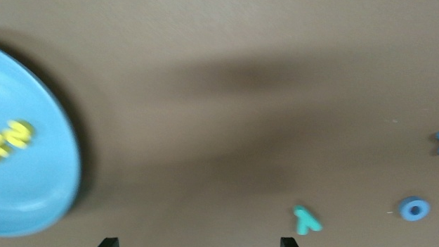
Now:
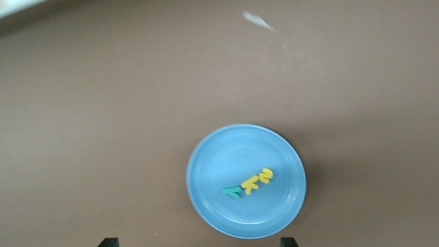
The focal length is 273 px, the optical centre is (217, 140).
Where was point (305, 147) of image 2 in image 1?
[83, 88]
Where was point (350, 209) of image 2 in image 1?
[165, 193]
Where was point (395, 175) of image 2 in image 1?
[231, 146]
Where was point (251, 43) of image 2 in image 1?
out of view
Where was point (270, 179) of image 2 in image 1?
[25, 141]
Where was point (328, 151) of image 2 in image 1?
[123, 98]
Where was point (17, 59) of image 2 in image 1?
out of view
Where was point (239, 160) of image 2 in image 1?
out of view
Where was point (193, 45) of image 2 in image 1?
out of view
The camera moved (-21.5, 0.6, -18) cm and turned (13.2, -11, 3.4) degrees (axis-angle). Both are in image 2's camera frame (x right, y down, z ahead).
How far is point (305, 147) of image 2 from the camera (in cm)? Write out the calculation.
In image 1: (83, 88)
Lens distortion: small
Without the rotation = (83, 88) rotated by (-13.2, 11, -3.4) degrees = (144, 159)
Shift in x = 144 - 305 = -161 px
Pixels from centre = 144 - 217 = -73 px
Depth = (focal length * move right - pixels from centre * move ahead) / shift = (273 * (-21.5) - (-73) * (-18)) / (-161) = (-5869.5 - 1314) / (-161) = -7183.5 / (-161) = 44.6 cm
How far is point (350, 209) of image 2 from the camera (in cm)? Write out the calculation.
In image 1: (165, 193)
Lens distortion: small
Without the rotation = (165, 193) rotated by (-13.2, 11, -3.4) degrees = (222, 263)
Shift in x = 222 - 350 = -128 px
Pixels from centre = 222 - 217 = 5 px
Depth = (focal length * move right - pixels from centre * move ahead) / shift = (273 * (-21.5) - 5 * (-18)) / (-128) = (-5869.5 - (-90)) / (-128) = -5779.5 / (-128) = 45.2 cm
